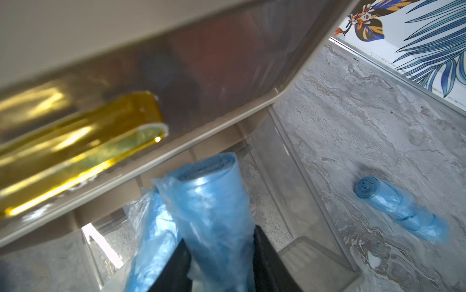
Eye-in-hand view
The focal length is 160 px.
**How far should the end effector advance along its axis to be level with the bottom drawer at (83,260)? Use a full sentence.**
To be level with the bottom drawer at (83,260), the gripper must still advance 2.2 in.

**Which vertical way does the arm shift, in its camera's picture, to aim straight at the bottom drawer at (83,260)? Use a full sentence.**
Judging by the wrist camera, the tool tip reaches alignment with the bottom drawer at (83,260) by moving down.

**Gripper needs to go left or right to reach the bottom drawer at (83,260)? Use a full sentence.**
With respect to the fingers, the bottom drawer at (83,260) is located on the left.

